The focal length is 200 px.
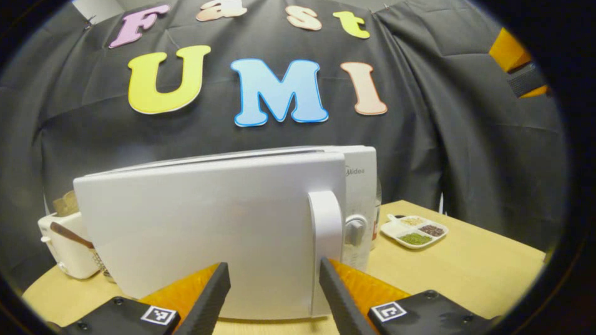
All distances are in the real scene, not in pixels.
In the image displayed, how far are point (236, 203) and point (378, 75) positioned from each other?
1.01m

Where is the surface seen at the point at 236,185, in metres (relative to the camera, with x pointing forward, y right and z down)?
(0.150, -0.048, 0.016)

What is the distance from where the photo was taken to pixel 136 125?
0.50 metres

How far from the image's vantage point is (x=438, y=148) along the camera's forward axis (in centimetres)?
87.9

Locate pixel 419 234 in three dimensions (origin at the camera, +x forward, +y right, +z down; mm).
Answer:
(445, 342, 201)

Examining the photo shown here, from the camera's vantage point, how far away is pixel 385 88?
2.787ft

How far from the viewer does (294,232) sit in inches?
6.28

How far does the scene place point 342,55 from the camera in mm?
812

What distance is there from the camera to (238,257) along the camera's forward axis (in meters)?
0.16

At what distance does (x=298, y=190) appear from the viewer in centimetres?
15.8

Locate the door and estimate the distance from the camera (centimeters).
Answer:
(209, 240), 15.1 centimeters

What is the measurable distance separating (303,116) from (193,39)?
607 millimetres

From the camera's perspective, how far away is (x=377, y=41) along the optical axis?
888 mm

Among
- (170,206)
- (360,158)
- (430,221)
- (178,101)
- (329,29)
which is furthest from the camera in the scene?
(329,29)

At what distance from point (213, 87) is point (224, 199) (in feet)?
2.07

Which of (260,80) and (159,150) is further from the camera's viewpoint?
(260,80)

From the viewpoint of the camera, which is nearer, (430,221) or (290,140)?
(430,221)

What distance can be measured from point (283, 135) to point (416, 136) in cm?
68.6

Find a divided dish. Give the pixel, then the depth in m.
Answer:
(414, 232), 0.469 m
